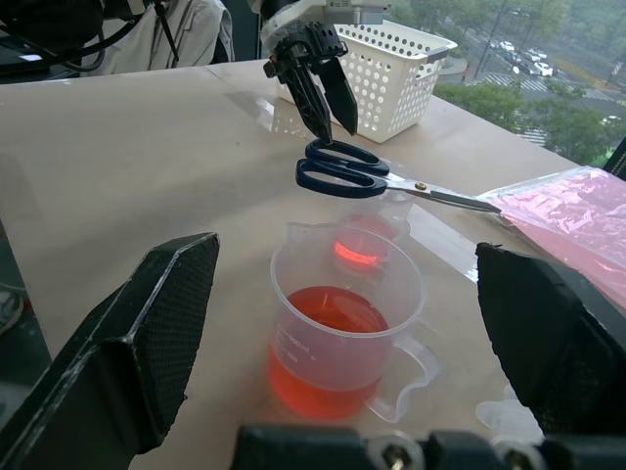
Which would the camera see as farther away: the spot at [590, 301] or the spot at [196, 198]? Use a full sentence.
Looking at the spot at [590, 301] and the spot at [196, 198], the one further back is the spot at [196, 198].
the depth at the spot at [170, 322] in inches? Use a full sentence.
From the lens, the spot at [170, 322] is about 2.8 inches away.
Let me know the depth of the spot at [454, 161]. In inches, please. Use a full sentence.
The picture puts the spot at [454, 161] at a depth of 22.0 inches.
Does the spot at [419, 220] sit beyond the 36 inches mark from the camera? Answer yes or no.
no
